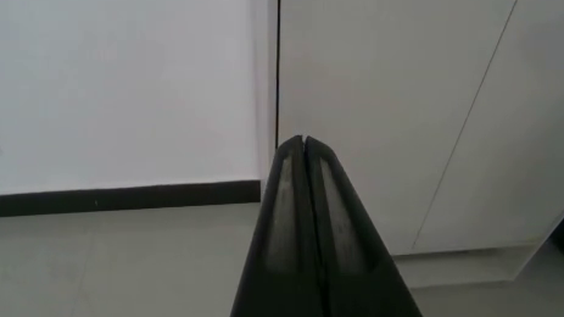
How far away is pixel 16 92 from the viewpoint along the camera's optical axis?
75.3 cm

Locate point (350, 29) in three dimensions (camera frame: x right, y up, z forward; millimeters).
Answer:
(73, 141, 442)

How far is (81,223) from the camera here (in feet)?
3.086

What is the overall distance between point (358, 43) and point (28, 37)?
1.942ft

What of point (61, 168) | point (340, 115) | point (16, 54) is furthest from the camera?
point (61, 168)

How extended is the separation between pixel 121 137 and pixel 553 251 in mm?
1027

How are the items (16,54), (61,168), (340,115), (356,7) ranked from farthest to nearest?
(61,168) → (16,54) → (340,115) → (356,7)

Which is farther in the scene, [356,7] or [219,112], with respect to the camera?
[219,112]

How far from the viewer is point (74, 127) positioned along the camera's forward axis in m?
0.817

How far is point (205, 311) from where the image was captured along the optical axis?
808 millimetres

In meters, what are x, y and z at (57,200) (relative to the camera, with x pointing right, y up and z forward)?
(-0.536, -0.100, 0.927)

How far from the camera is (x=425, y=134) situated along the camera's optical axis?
557 millimetres

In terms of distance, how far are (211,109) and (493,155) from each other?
525mm

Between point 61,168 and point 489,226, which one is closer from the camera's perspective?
point 489,226

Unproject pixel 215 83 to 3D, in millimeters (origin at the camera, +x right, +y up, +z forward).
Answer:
(-136, 149, 791)

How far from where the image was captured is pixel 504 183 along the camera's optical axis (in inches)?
25.63

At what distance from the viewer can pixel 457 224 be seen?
0.713 metres

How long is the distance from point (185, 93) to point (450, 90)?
499 mm

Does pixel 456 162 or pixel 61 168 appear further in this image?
pixel 61 168

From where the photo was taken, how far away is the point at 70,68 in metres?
0.736

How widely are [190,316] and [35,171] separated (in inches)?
18.76

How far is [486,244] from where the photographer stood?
2.514 feet

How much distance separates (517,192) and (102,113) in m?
0.781
